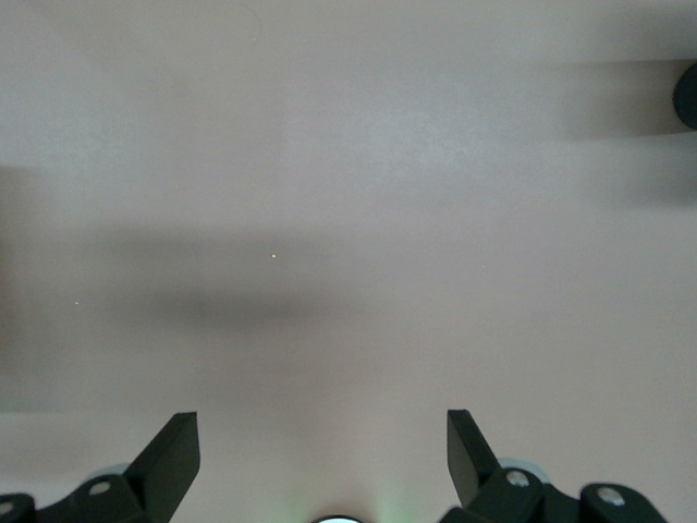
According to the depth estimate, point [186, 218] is 61.7 centimetres from the camera.
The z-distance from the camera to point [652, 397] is 66.6 centimetres.
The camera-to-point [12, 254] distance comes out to 62.9 centimetres.
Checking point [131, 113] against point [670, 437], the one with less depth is point [131, 113].
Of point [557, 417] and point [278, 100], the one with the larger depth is point [557, 417].
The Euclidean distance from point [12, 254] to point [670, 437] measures 107.2 centimetres.
